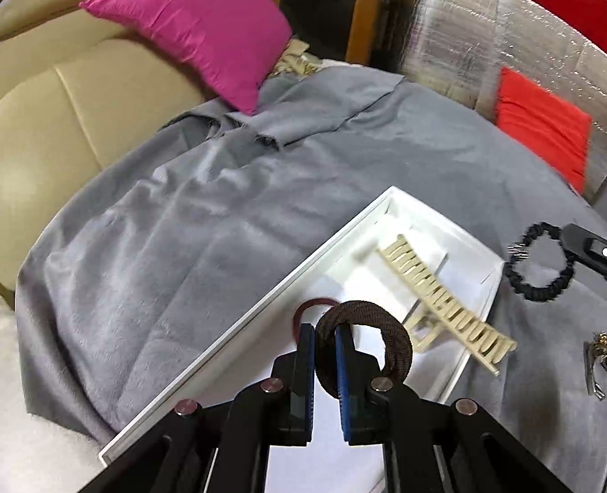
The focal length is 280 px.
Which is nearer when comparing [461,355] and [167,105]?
[461,355]

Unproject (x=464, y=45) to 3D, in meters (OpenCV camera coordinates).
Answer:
(0.555, -0.736, 0.665)

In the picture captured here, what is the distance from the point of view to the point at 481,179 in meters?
0.433

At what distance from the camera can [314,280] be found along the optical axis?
0.745ft

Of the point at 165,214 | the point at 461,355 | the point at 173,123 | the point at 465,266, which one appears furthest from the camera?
the point at 173,123

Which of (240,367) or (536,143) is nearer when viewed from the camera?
(240,367)

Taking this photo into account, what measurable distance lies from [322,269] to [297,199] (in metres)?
0.119

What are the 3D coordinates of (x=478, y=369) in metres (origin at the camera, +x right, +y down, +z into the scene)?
(0.143, 0.101, 0.178)

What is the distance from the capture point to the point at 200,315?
217 millimetres

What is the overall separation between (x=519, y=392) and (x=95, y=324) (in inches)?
15.44

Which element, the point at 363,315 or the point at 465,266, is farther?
the point at 465,266

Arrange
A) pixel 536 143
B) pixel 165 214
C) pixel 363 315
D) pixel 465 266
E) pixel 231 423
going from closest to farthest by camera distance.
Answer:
pixel 231 423
pixel 363 315
pixel 465 266
pixel 165 214
pixel 536 143

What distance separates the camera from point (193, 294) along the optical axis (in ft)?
0.748

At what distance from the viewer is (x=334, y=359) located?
0.113 meters

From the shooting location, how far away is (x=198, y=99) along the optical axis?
0.409 m

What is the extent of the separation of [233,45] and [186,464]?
1.640ft

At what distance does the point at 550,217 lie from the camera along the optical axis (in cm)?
38.1

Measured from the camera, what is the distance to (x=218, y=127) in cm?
40.5

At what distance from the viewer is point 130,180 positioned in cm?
31.7

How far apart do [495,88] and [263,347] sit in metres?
1.111

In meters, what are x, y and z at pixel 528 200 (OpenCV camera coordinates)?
(0.443, -0.100, 0.411)

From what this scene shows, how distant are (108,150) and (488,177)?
2.159 feet

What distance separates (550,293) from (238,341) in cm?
21.1
